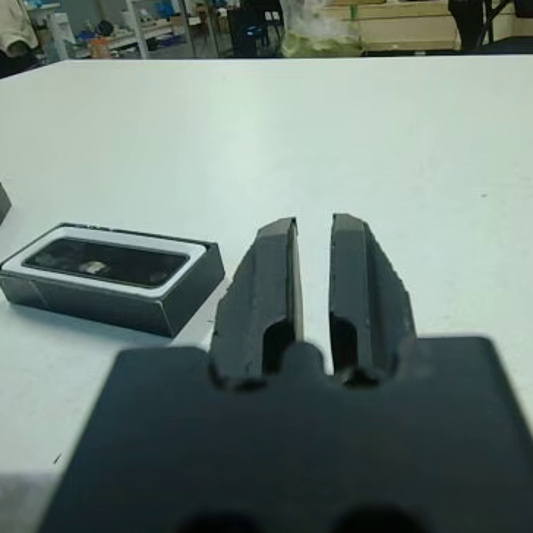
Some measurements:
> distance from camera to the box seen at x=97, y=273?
around 0.212 m
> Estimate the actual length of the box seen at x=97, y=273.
around 0.110 m
